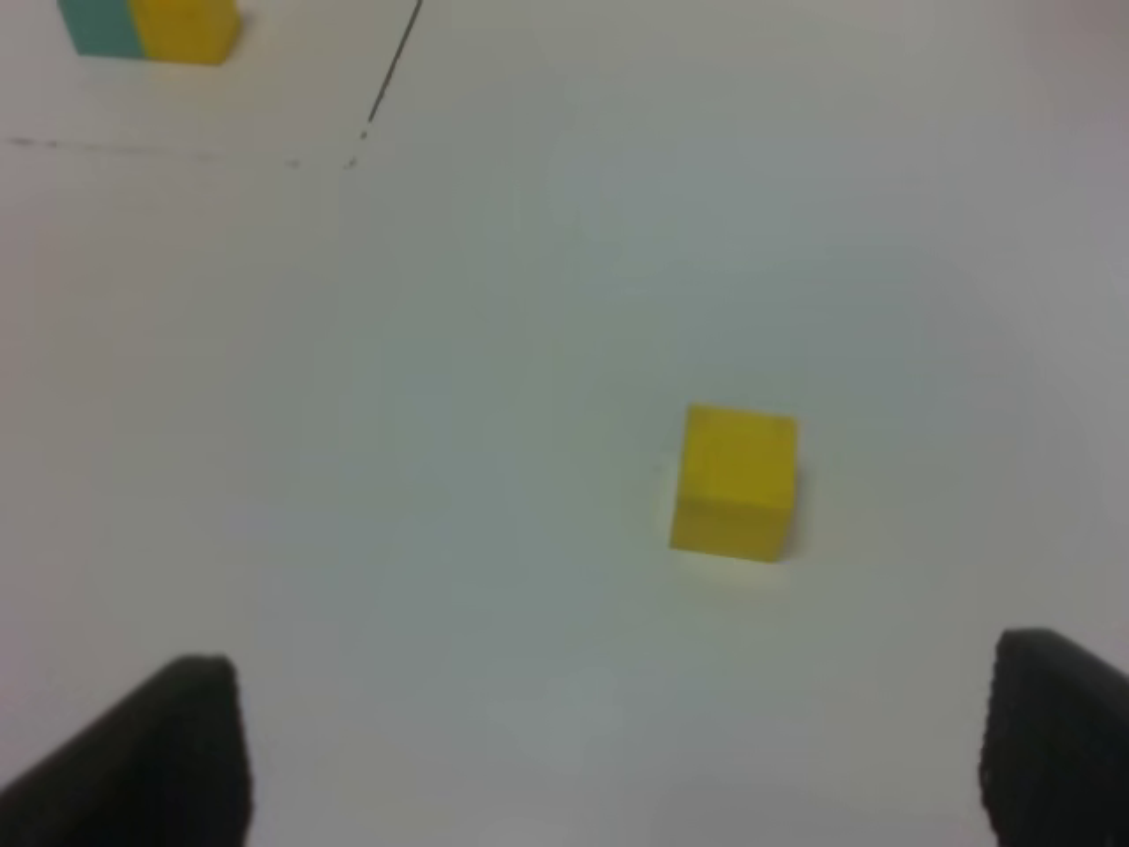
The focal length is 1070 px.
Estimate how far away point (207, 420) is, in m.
0.43
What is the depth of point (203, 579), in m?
0.39
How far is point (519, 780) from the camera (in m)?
0.35
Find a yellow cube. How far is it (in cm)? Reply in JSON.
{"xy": [734, 503], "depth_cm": 37.7}
